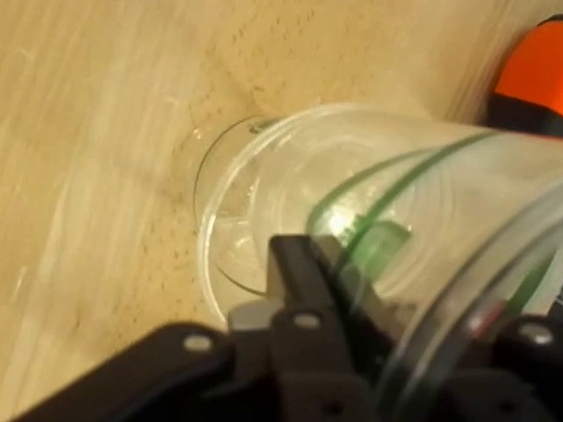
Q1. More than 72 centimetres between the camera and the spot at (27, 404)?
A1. No

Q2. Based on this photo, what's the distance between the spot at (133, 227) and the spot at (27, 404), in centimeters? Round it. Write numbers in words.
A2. Ten centimetres

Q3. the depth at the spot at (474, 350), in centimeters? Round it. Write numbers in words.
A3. Twelve centimetres

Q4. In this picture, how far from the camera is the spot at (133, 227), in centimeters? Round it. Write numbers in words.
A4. Thirty-four centimetres

